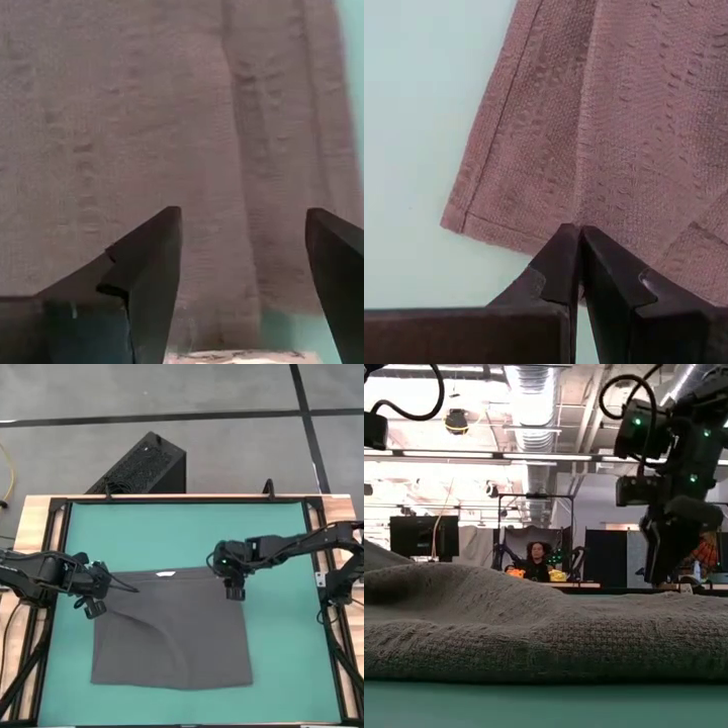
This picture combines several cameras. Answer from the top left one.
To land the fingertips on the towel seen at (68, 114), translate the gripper 6.1 centimeters to the left, 2.4 centimeters up and 3.7 centimeters forward.
